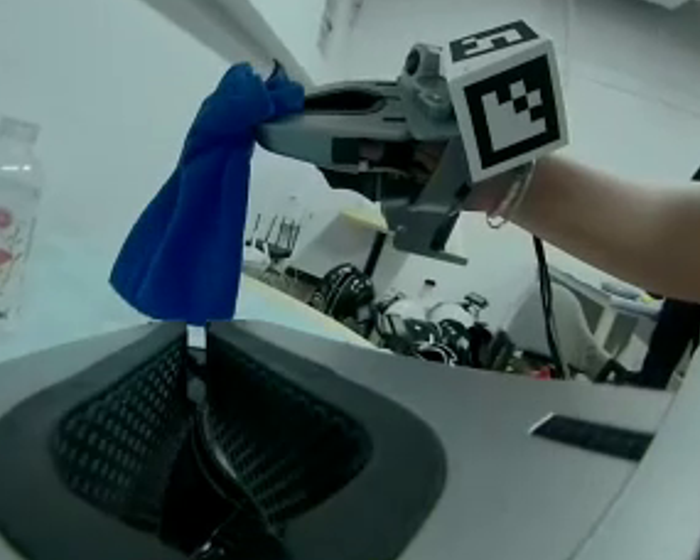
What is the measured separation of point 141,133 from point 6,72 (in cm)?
49.8

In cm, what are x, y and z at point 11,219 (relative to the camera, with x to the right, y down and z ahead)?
(-28.7, -3.0, 23.5)

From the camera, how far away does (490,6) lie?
8.388ft

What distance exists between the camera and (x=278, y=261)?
225.7cm

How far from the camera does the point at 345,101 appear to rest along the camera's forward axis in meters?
0.260

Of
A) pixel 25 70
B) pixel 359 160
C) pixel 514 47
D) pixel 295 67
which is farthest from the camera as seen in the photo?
pixel 295 67

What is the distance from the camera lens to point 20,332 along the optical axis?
1.028 ft

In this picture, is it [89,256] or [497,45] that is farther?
[89,256]

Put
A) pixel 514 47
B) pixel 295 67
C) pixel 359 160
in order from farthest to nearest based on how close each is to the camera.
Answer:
1. pixel 295 67
2. pixel 359 160
3. pixel 514 47

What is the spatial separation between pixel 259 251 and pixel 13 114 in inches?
67.23

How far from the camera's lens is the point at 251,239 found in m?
2.322

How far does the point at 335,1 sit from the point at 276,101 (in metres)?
2.413

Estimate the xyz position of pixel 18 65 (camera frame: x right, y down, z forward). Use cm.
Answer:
(-59.5, -36.7, 41.5)

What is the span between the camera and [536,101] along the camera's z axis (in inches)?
7.78

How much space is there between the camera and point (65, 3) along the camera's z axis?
0.442 meters

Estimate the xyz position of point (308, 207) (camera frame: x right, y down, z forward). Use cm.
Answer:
(-30.3, -54.5, 290.1)

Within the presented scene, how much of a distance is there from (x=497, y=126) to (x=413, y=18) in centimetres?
309.5

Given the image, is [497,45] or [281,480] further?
[497,45]

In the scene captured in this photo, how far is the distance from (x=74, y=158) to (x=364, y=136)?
2.658ft

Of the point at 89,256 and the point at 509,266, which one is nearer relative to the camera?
the point at 89,256

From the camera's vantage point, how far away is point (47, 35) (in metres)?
0.444

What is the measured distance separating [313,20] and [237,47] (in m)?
0.650

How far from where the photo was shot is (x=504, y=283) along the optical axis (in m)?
2.922
